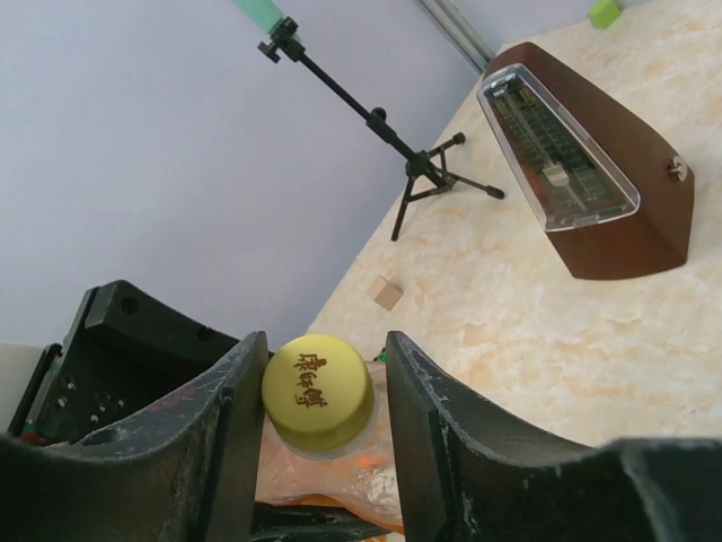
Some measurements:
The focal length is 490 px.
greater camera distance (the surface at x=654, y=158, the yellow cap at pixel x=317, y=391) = the surface at x=654, y=158
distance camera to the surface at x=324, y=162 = 802 millimetres
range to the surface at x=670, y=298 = 376 millimetres
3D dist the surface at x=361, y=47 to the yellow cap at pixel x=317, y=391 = 774 millimetres
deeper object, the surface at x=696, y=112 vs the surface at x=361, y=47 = the surface at x=361, y=47
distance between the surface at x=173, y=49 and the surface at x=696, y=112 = 637 millimetres
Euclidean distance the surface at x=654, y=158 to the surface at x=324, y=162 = 515 millimetres
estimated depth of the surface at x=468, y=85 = 891 millimetres
